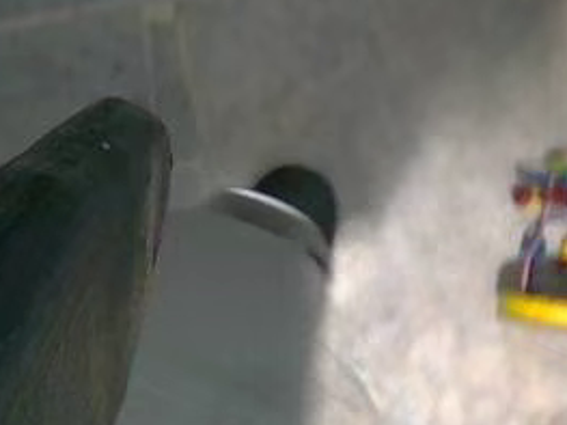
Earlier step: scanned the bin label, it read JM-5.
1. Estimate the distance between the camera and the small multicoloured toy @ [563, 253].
631 mm, roughly.
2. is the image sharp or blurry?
Blurry and low-res
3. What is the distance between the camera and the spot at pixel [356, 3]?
626 mm or so.
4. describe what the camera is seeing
A blurry view of a grey surface with a bright sunlit patch, a dark tapered object on the left, a grey piece with a dark rounded end in the middle, and a multicoloured item cut off at the right edge.
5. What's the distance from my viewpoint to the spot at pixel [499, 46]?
Depth: 623 mm.
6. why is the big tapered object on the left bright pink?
It isn't pink, it's dark, nearly black
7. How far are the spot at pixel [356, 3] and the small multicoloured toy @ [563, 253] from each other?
The distance is about 234 mm.
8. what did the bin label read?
JM-5
